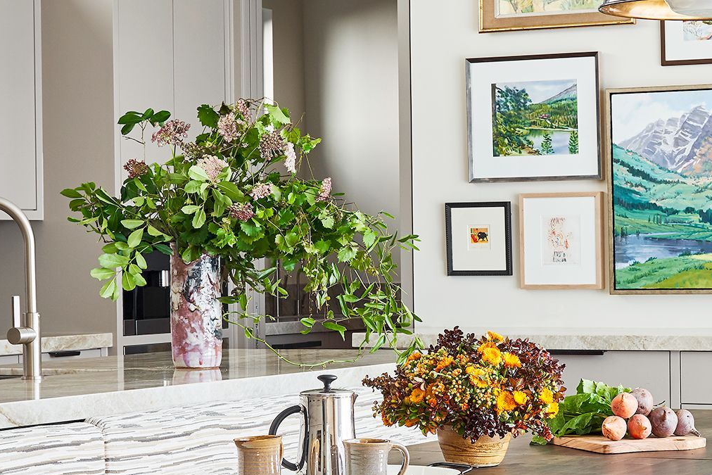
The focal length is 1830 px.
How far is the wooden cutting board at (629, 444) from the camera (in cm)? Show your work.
Opposite edges: (554, 445), (706, 444)
Real size ≈ 31.1 cm
Apparent size = √((706 − 554)² + (445 − 444)²) = 152 px
Depth = focal length × real size / apparent size = 1830 × 31.1 / 152 = 374.4 cm
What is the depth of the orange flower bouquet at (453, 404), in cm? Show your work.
Opposite edges: (364, 383), (564, 384)
Real size ≈ 37.4 cm
Apparent size = √((564 − 364)² + (384 − 383)²) = 200 px
Depth = focal length × real size / apparent size = 1830 × 37.4 / 200 = 342.2 cm
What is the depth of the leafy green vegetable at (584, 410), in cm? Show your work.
Opposite edges: (551, 432), (619, 390)
Real size ≈ 17.3 cm
Apparent size = √((619 − 551)² + (432 − 390)²) = 80 px
Depth = focal length × real size / apparent size = 1830 × 17.3 / 80 = 395.7 cm
